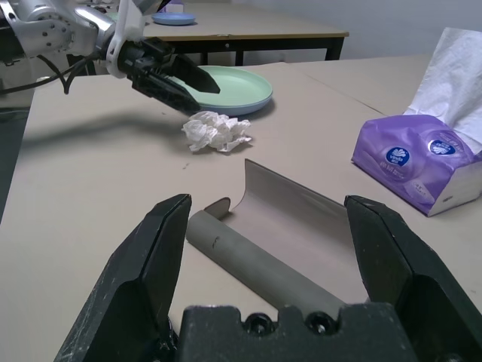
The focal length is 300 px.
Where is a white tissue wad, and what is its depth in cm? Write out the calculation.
Position in the image: (213, 130)
Edges: (183, 130), (245, 132)
Span in the image = √((245 - 183)² + (132 - 130)²) = 62 px
Actual span ≈ 8.5 cm
Distance from the camera = focal length × actual span / span in the image = 300 × 8.5 / 62 = 41.1 cm
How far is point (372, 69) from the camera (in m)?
0.834
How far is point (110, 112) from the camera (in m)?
0.475
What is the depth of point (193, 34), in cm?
106.0
